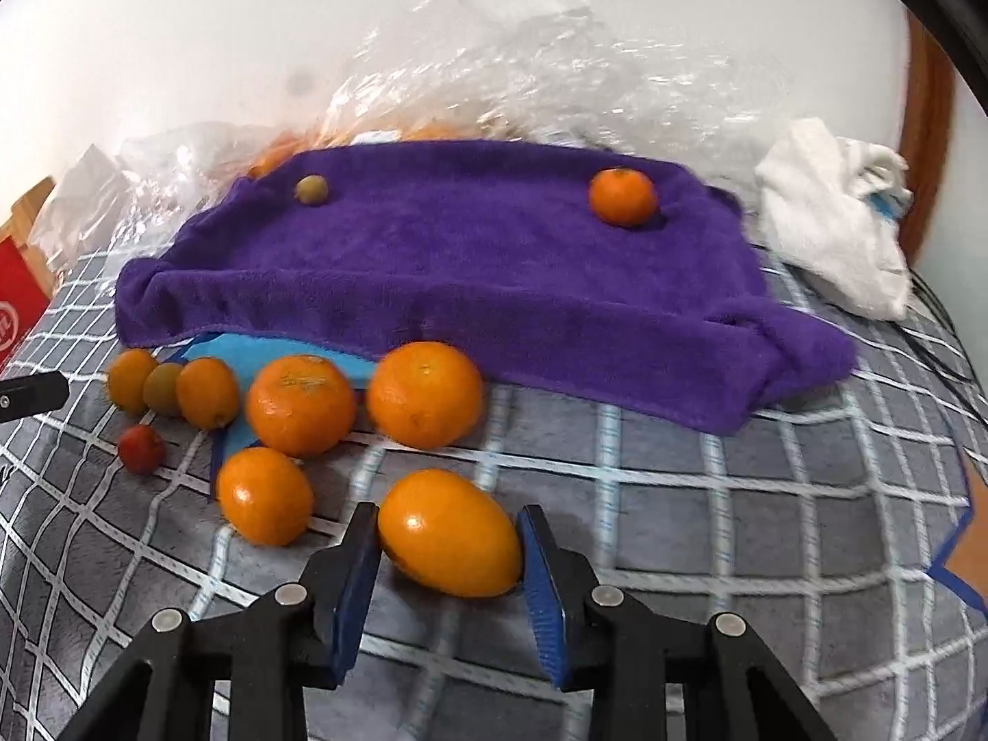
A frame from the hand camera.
Question: Let's figure out how wide the yellowish fruit seen at (446, 534) is.
1) 2.2 inches
2) 1.1 inches
Answer: 2) 1.1 inches

Question: length the yellowish fruit seen at (446, 534) please
1) 1.6 inches
2) 1.0 inches
Answer: 1) 1.6 inches

Question: Tell me how far into the scene the yellowish fruit seen at (446, 534) sits, measured from the camera.
1) 2.8 inches
2) 3.9 inches
Answer: 2) 3.9 inches

